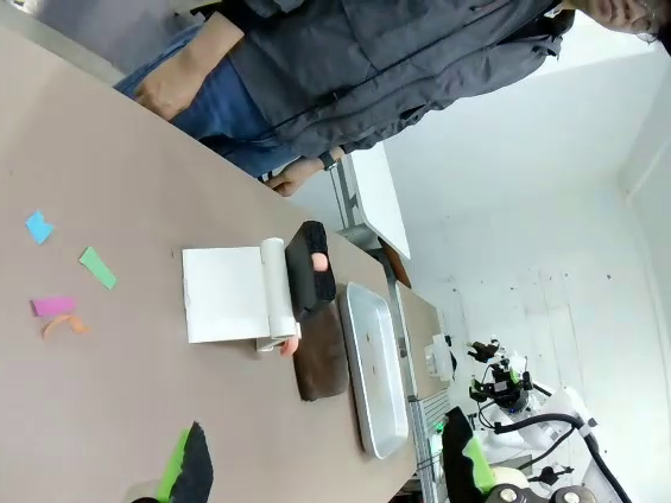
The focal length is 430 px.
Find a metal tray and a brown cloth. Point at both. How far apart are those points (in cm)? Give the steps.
Metal tray: pixel (374, 368), depth ≈ 94.2 cm
Brown cloth: pixel (321, 368), depth ≈ 66.3 cm
Gap across the image ≈ 14.9 cm
Depth gap = 94.2 − 66.3 = 27.9 cm
Total distance = √(gap across the image² + depth gap²) = √(14.9² + 27.9²) = 31.6 cm
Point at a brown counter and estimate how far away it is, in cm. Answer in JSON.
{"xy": [6, 392], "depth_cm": 24.4}
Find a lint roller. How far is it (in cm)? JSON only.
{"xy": [277, 297], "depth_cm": 44.7}
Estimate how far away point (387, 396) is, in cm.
99.3
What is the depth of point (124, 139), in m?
0.407
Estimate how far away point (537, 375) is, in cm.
313.4
